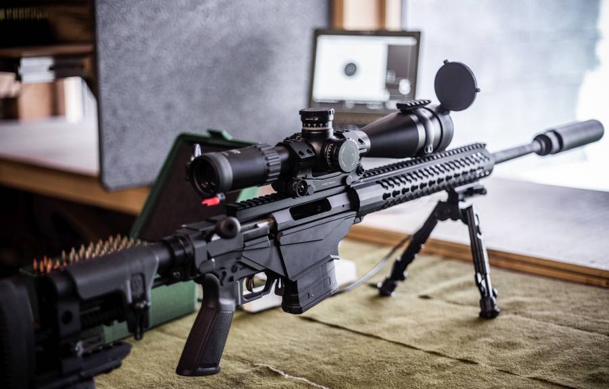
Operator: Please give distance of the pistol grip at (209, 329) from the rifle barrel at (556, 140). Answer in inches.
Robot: Close to 22.6 inches.
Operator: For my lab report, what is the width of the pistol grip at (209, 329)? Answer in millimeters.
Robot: roughly 38 millimeters
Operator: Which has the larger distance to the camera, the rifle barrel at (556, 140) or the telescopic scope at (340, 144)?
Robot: the rifle barrel
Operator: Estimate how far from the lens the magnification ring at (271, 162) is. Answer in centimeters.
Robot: Approximately 109.1 centimeters.
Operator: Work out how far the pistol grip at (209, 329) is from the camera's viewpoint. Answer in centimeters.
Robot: 110.7 centimeters, roughly.
